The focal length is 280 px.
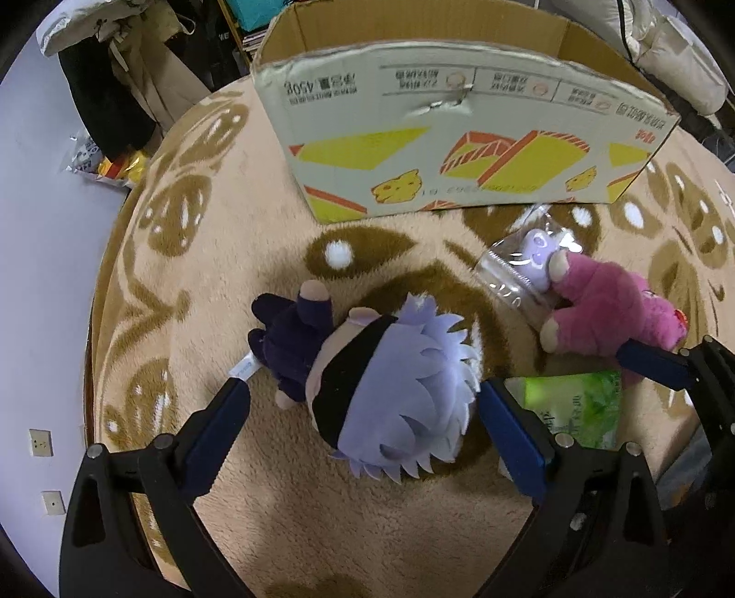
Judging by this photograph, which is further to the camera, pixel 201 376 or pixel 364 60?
pixel 201 376

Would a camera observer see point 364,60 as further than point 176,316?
No

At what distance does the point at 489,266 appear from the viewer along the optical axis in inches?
6.26

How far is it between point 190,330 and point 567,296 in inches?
9.72

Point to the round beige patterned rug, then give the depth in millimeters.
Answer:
(276, 506), 131 millimeters

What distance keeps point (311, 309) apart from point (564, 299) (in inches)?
6.00

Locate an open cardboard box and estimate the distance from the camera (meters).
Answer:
(460, 138), 0.110 meters

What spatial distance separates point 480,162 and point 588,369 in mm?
144

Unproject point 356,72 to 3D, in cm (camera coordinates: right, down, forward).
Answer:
(-0.2, -7.9, 7.6)

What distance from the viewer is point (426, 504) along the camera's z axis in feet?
0.42

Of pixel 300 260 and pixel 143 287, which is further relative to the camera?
pixel 143 287

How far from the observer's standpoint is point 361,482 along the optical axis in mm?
134

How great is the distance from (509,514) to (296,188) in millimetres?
259

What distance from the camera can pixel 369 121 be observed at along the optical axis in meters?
0.10

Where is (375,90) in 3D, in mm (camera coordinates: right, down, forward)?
(4, -78, 84)

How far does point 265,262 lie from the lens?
17.5 cm

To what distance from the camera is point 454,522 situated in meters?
0.12

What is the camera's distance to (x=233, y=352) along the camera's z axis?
0.16 metres

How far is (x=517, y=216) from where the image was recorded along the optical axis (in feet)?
0.55
